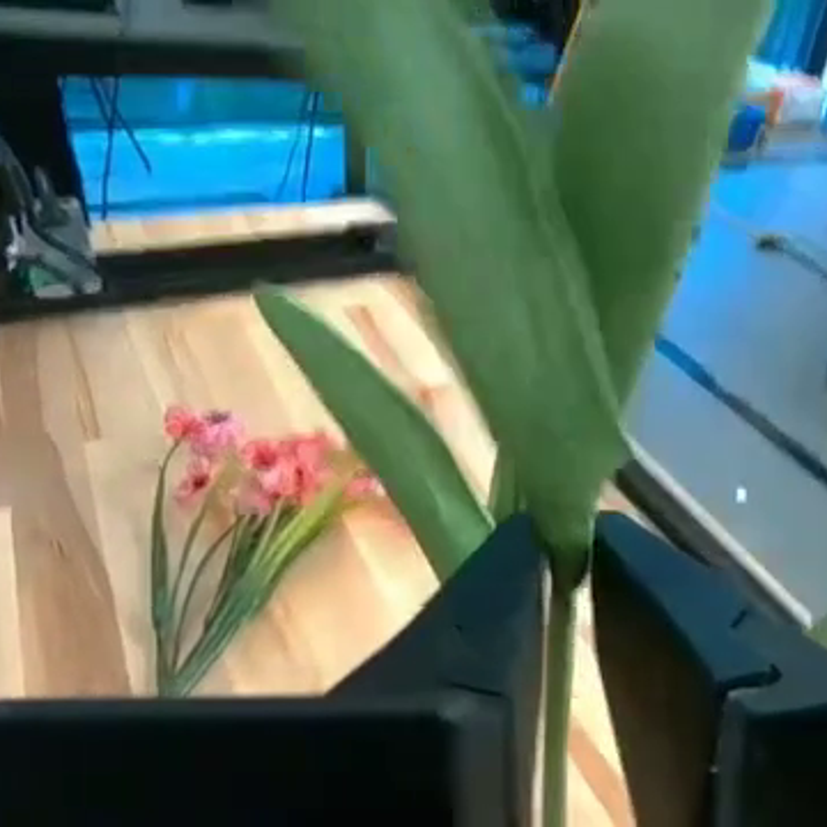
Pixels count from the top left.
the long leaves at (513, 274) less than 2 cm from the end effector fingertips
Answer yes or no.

no

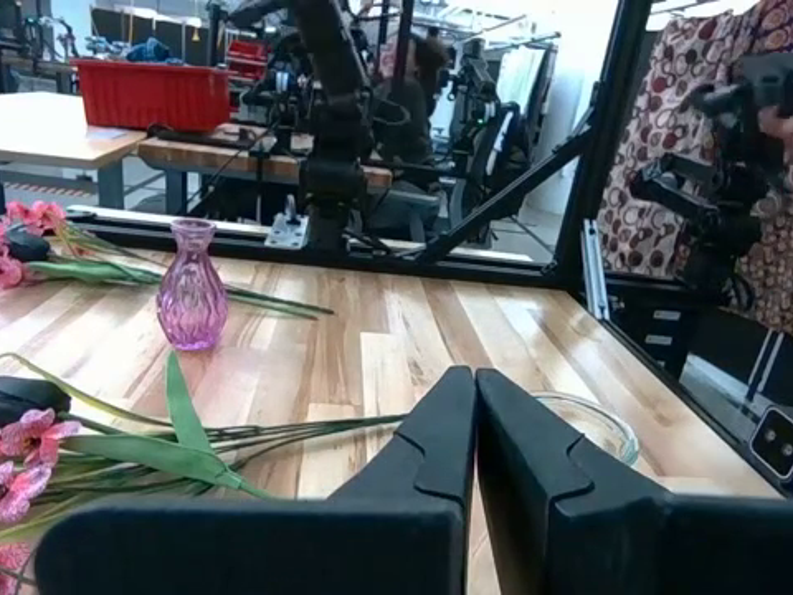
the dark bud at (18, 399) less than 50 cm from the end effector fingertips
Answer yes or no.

yes

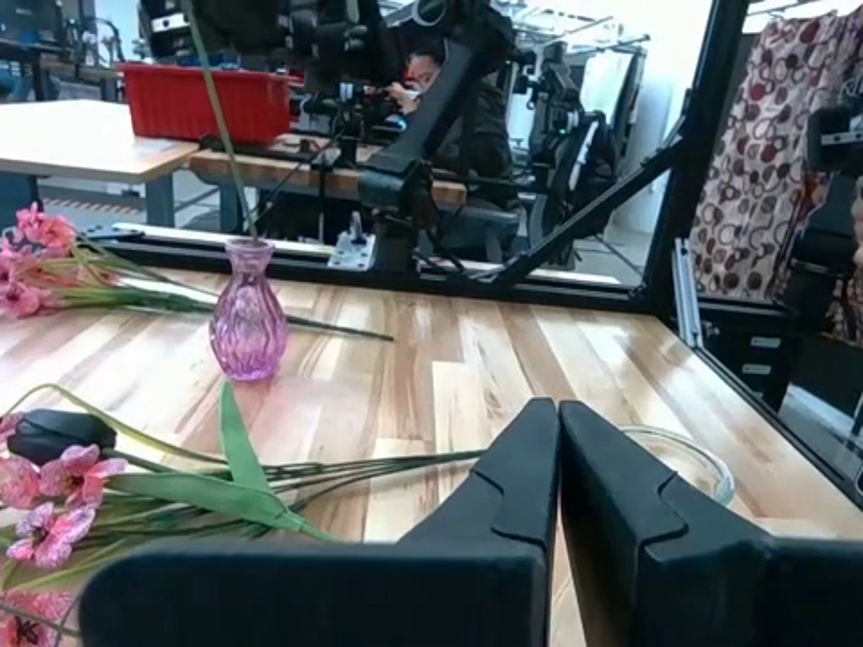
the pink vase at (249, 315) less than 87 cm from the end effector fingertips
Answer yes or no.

yes

